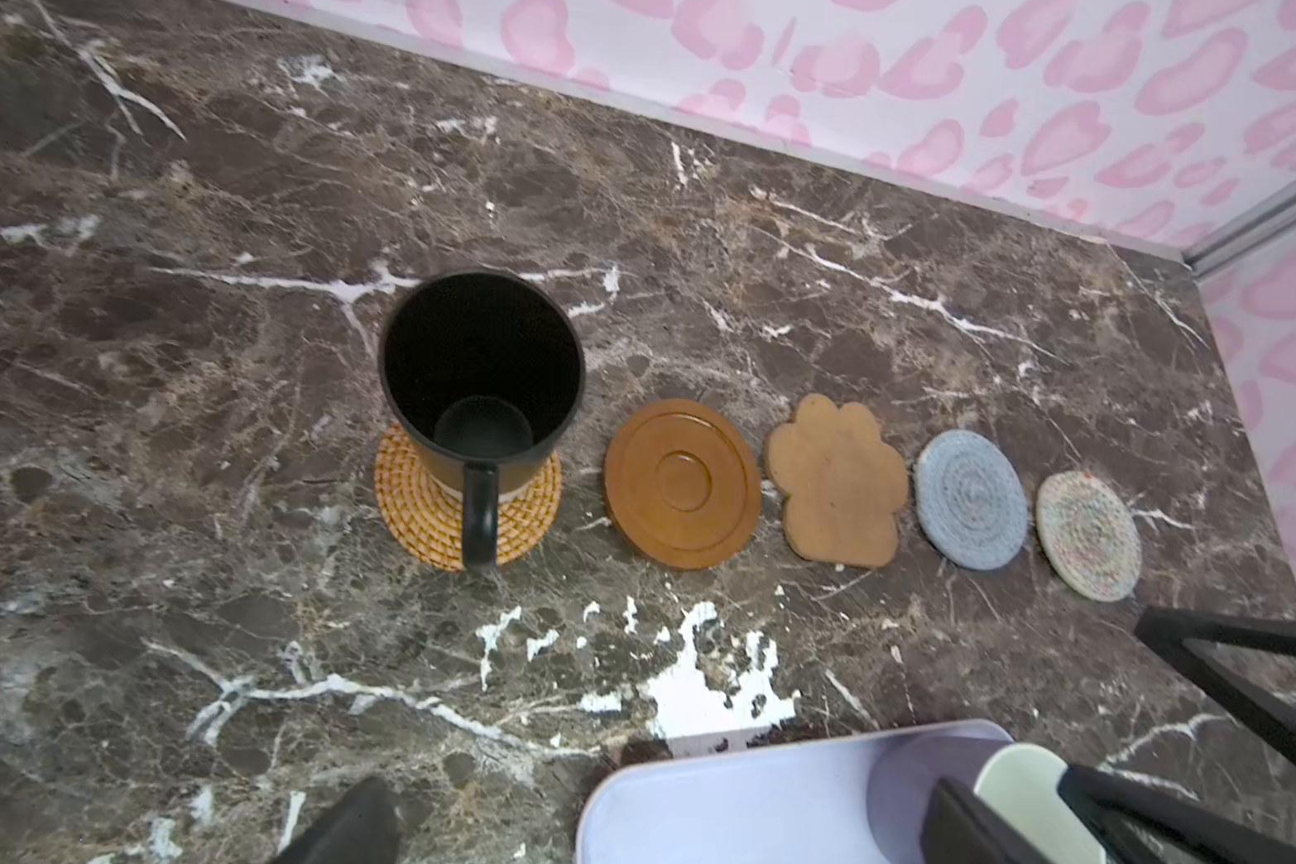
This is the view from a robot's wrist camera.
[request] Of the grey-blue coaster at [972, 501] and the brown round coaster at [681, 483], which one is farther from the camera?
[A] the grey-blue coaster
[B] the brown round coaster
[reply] A
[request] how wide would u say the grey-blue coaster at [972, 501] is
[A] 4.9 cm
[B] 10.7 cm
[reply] B
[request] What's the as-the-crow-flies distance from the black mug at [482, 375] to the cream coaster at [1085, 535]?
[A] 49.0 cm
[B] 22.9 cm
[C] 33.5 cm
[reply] A
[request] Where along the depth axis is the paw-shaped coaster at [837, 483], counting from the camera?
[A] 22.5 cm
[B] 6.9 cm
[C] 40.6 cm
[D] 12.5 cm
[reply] C
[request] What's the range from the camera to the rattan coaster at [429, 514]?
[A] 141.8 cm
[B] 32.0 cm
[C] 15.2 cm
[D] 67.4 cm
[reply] B
